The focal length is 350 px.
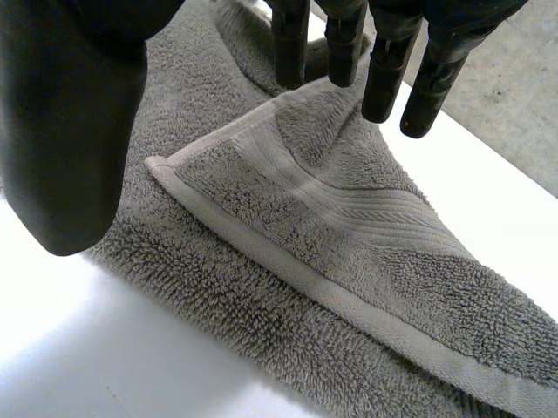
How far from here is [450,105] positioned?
649 millimetres

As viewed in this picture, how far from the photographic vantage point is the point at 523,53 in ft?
1.844

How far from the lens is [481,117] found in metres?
0.625

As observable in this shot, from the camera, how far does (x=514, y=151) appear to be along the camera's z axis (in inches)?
24.02

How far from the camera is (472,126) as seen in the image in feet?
2.086

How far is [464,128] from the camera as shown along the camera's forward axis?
2.079 ft

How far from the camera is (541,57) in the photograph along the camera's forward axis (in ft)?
1.804

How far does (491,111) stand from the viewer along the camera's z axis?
2.014ft

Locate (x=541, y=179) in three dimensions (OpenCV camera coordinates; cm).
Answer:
(46.9, -4.6, 59.9)

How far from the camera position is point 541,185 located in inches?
23.66

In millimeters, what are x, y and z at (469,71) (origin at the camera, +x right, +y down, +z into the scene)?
(349, -242, 614)

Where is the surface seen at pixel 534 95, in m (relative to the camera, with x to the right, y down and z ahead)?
(0.434, -0.186, 0.570)
